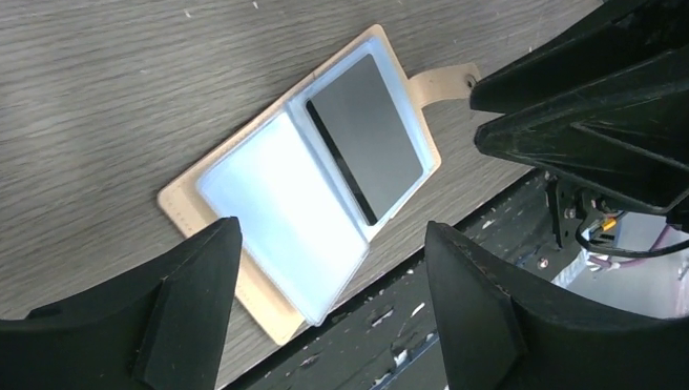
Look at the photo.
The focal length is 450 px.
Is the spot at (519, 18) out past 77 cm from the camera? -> no
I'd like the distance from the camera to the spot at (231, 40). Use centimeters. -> 20.8 cm
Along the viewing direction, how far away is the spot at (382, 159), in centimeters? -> 26.6 cm
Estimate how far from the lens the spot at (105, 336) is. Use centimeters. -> 6.5 cm
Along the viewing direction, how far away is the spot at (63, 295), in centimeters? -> 17.8 cm
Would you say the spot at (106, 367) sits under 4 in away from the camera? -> yes
